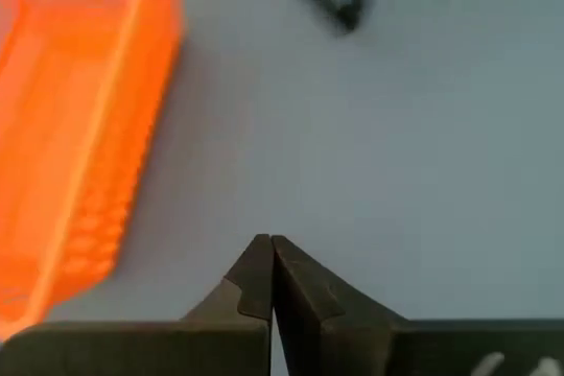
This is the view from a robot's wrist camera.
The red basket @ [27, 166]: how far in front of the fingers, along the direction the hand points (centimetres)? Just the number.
6.2
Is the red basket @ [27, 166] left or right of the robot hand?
left
